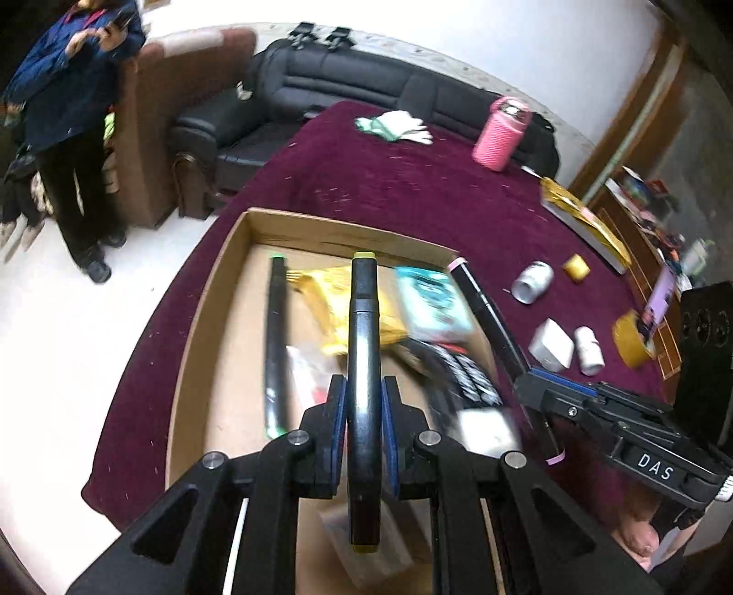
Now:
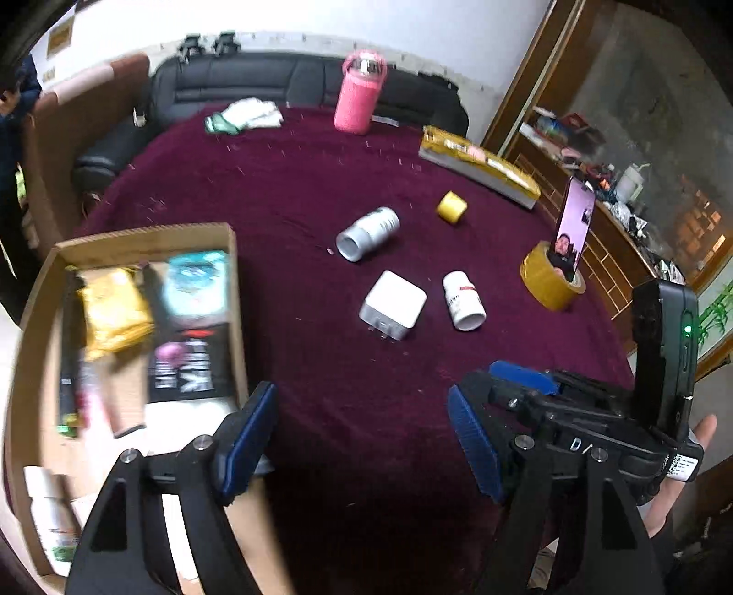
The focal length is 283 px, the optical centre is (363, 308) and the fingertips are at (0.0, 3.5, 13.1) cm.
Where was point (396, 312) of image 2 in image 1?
[559, 354]
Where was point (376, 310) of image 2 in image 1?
[548, 350]
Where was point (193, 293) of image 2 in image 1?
[442, 311]
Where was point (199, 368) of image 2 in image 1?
[484, 382]
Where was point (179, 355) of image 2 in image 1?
[460, 368]
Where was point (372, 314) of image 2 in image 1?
[543, 352]
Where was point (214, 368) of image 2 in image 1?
[491, 384]
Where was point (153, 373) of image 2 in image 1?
[454, 384]
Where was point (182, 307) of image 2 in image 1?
[432, 322]
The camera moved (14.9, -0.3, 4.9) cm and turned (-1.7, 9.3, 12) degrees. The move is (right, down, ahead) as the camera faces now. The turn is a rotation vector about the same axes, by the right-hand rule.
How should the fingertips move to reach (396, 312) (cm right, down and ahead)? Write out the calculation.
In image 1: (559, 354)
Lens distortion: too large to triangulate
Depth ≈ 23.8 cm
Right of the camera = (x - centre x) * depth / focal length = (396 - 363) * 23.8 / 283 = 2.8 cm
Down from the camera = (y - centre y) * depth / focal length = (312 - 308) * 23.8 / 283 = 0.3 cm
Offset = (right, down, depth) - fingertips = (2.8, 0.3, 23.8) - (0.0, 3.5, 13.1) = (2.8, -3.2, 10.7) cm
If I closed now, would that point be between the fingertips? no
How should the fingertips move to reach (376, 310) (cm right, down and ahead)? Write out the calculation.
In image 1: (548, 350)
Lens distortion: too large to triangulate
Depth ≈ 23.5 cm
Right of the camera = (x - centre x) * depth / focal length = (376 - 363) * 23.5 / 283 = 1.1 cm
Down from the camera = (y - centre y) * depth / focal length = (310 - 308) * 23.5 / 283 = 0.2 cm
Offset = (right, down, depth) - fingertips = (1.1, 0.2, 23.5) - (0.0, 3.5, 13.1) = (1.1, -3.3, 10.4) cm
If I closed now, would that point be between the fingertips? no
